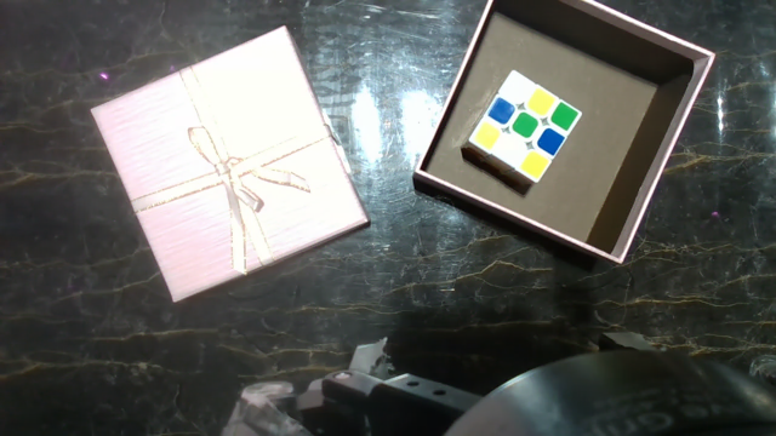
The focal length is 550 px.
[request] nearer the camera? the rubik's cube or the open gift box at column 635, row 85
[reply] The rubik's cube
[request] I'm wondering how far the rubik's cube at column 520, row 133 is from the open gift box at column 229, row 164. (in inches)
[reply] 8.0 inches
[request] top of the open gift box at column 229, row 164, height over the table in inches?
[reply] 1.4 inches
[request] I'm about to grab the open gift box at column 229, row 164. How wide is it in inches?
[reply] 5.9 inches
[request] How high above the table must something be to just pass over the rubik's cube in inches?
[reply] 2.3 inches
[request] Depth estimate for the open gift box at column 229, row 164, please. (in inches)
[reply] 15.4 inches
